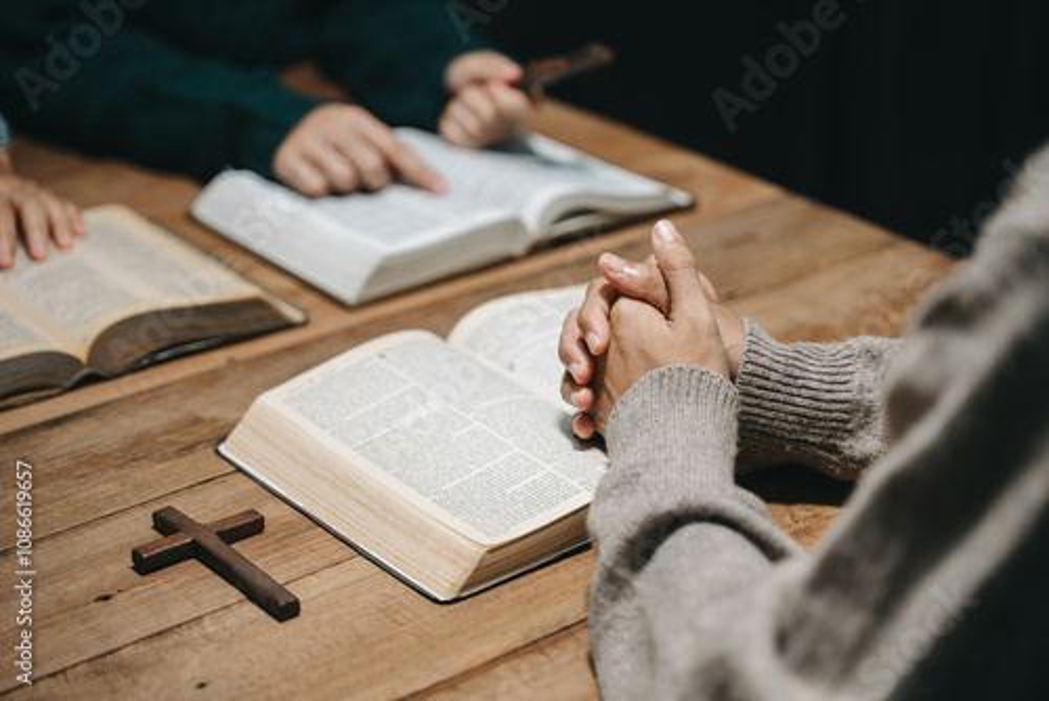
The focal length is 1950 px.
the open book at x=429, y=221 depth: 110.6cm
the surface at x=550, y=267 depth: 110.7cm
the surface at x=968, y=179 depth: 153.2cm
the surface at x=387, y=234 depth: 108.9cm
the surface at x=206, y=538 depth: 84.3cm
